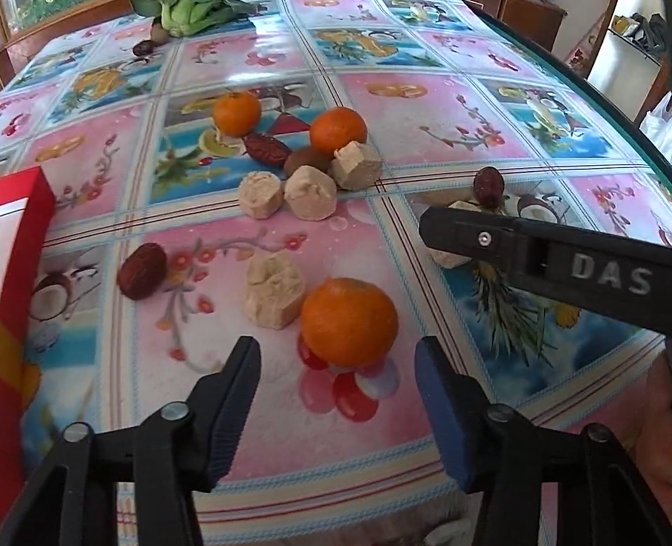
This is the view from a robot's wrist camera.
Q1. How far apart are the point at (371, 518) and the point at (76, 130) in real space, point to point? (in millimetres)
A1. Roughly 325 millimetres

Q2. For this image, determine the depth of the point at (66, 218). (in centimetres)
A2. Roughly 16.6 centimetres

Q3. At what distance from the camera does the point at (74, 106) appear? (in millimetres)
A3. Roughly 239 millimetres

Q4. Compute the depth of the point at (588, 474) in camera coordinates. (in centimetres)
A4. Roughly 5.1 centimetres

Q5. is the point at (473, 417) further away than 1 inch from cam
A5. Yes

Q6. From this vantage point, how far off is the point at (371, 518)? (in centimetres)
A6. Roughly 9.9 centimetres

